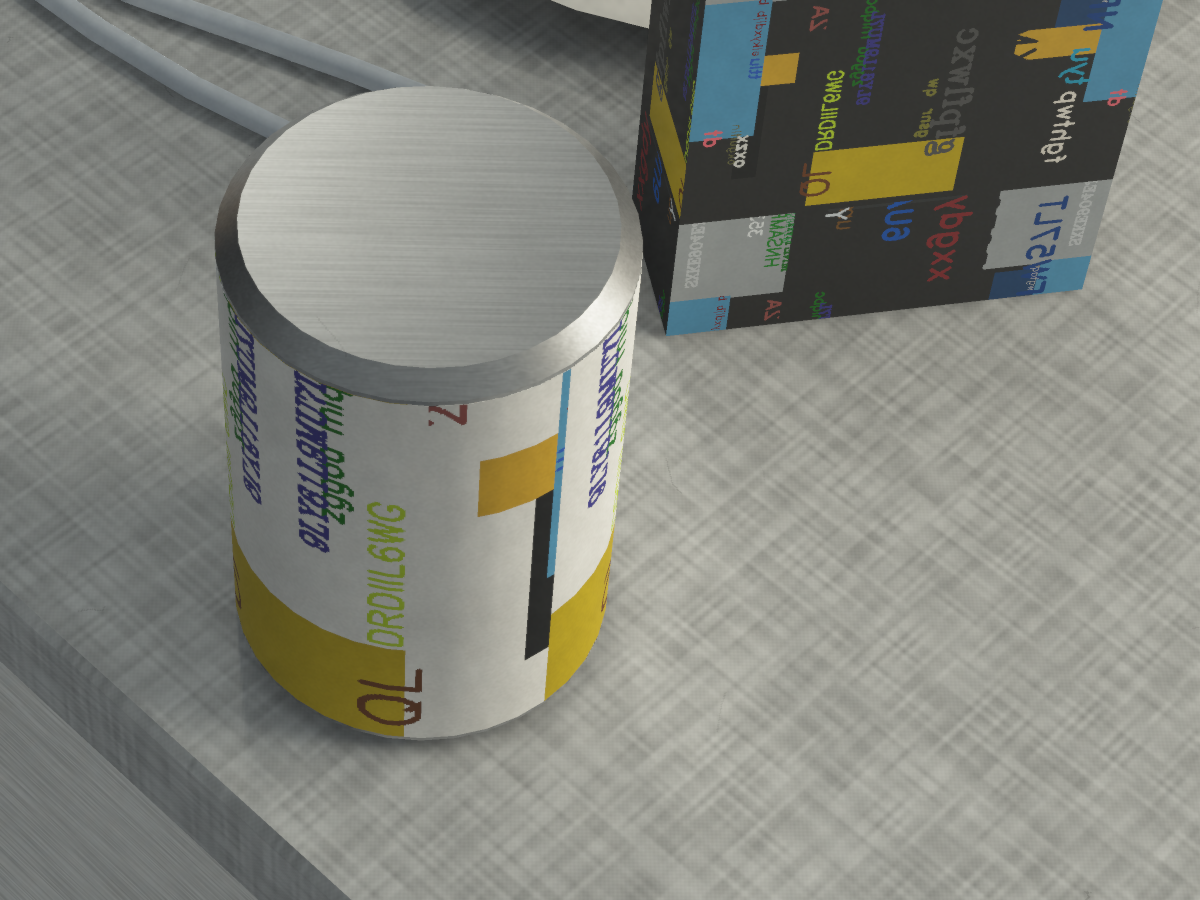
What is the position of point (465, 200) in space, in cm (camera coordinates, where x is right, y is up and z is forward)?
(-2.3, 4.3, 51.6)

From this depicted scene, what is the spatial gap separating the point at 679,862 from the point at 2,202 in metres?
0.219

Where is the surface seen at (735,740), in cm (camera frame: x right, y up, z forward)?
(2.6, -5.7, 58.1)

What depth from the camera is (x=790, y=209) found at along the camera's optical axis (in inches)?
24.39

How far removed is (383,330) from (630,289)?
0.145ft

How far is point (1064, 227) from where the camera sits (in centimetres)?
64.2

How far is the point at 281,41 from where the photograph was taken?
687 mm

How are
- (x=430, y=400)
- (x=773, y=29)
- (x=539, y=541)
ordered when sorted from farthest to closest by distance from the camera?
(x=773, y=29) → (x=539, y=541) → (x=430, y=400)

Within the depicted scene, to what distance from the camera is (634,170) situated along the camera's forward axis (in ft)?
2.216

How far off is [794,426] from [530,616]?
0.103m

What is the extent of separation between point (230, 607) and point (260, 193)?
11.1 cm

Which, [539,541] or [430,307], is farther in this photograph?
[539,541]

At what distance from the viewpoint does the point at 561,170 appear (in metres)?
0.522

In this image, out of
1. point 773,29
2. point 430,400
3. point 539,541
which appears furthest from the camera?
point 773,29

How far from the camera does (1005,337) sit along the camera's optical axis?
2.135 feet

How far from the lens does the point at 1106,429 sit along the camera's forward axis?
0.636 metres

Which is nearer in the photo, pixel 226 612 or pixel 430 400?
pixel 430 400

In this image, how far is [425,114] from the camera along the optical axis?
528mm

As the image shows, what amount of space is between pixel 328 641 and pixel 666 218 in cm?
13.1

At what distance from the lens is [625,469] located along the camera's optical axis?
0.621 meters

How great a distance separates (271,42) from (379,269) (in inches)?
7.77

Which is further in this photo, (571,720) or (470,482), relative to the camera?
(571,720)

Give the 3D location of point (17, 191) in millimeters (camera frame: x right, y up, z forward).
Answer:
(-129, 57, 660)
